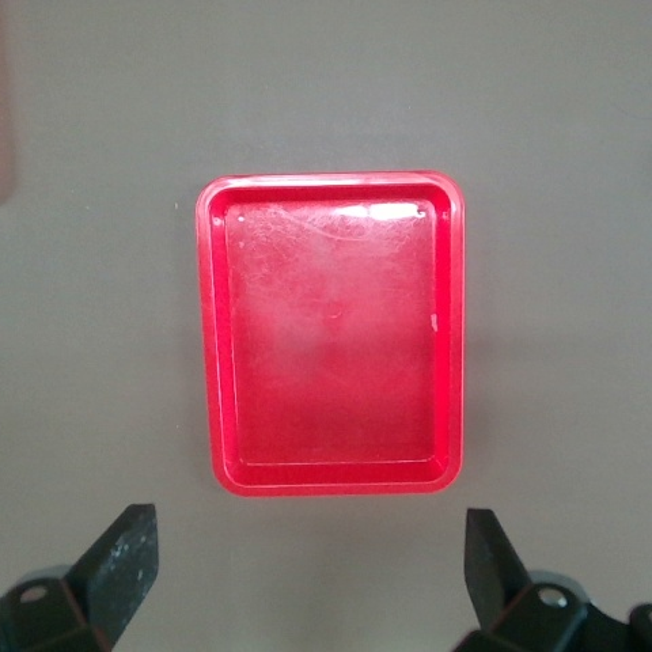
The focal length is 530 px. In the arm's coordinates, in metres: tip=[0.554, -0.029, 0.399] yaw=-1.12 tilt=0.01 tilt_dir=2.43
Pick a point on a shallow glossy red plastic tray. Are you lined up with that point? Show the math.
Shallow glossy red plastic tray: at (332, 330)
Where the gripper would land: (341, 338)
Error right in the picture ≈ -0.010 m
Error up in the picture ≈ 0.009 m
Picture right, in the arm's axes = (cos(yaw), sin(yaw)) = (cos(-1.12), sin(-1.12)) = (0.436, -0.900)
Picture up, in the arm's axes = (-sin(yaw), cos(yaw)) = (0.900, 0.436)
Move = error right × picture right + error up × picture up = -0.010 × (0.436, -0.900) + 0.009 × (0.900, 0.436) = (0.004, 0.013) m
Target = tip + move = (0.554, -0.029) + (0.004, 0.013) = (0.558, -0.016) m
Length of the move = √(0.004² + 0.013²) = 0.014 m
Lined up (within 0.02 m)? 0.014 < 0.02, so yes
